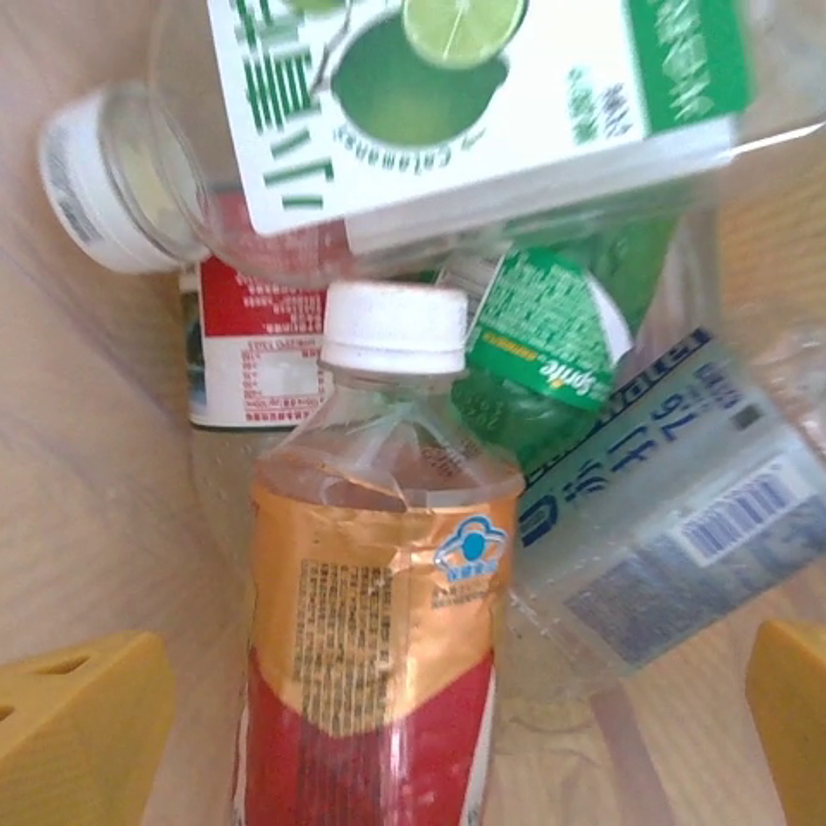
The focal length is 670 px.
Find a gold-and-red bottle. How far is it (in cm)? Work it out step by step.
Location: (377, 639)
Edges: (253, 550), (511, 566)
Size in the image = √((511 - 253)² + (566 - 550)²) = 258 px
Actual size ≈ 5.2 cm
Depth = focal length × actual size / size in the image = 670 × 5.2 / 258 = 13.5 cm
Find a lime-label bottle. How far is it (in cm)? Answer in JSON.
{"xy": [472, 86], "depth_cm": 11.6}
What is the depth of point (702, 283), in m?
0.23
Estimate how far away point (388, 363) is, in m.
0.13
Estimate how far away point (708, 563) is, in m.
0.17
